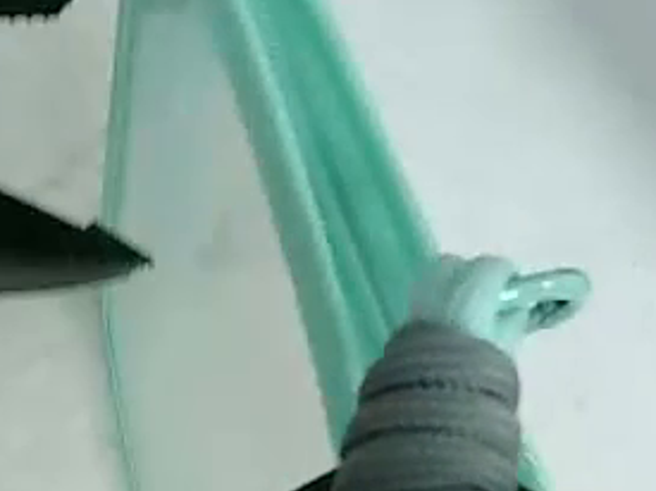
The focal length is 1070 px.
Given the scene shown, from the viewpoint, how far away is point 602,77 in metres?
0.446

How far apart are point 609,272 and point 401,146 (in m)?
0.097

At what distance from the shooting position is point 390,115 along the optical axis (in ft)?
1.351

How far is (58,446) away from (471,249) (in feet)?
0.532

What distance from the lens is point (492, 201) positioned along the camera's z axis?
414 mm

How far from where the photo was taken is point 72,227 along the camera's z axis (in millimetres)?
208

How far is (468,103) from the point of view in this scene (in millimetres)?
424

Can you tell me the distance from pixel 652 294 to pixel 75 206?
222 millimetres

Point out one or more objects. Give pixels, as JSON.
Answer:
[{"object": "grey woven cord", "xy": [423, 439]}]

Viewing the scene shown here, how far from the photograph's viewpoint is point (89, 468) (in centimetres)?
33.9

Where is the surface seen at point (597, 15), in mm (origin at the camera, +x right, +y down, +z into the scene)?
(114, -98, 453)

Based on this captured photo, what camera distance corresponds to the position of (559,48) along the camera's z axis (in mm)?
444

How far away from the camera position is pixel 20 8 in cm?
24.0

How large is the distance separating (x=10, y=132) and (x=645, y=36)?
0.849ft

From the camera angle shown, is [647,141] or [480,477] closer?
[480,477]

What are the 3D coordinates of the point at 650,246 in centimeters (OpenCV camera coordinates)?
(13.2, 0.0, 43.0)
